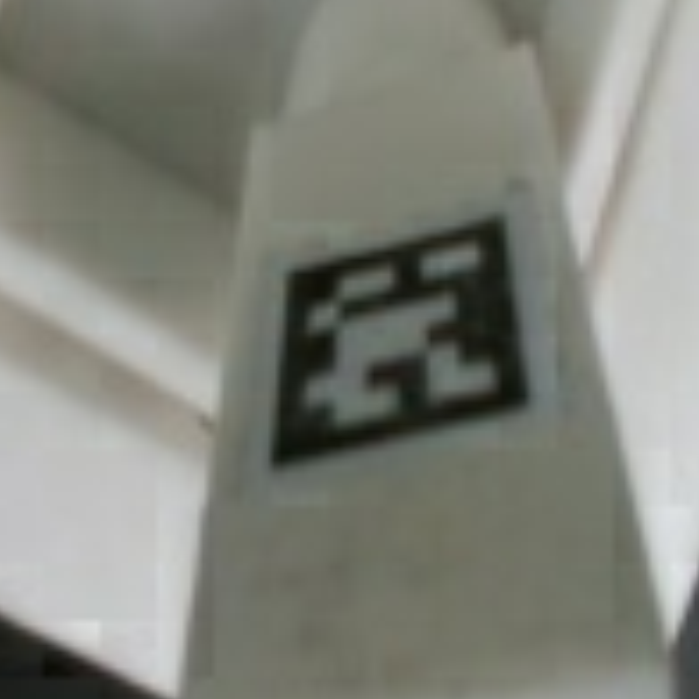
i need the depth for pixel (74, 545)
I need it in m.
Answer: 0.137m
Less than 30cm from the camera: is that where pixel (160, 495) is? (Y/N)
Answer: Y
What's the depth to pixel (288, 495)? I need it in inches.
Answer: 3.4in
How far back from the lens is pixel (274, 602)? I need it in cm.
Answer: 7.8cm
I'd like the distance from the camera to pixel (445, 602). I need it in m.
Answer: 0.075m
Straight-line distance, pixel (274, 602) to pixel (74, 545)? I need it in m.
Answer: 0.066m
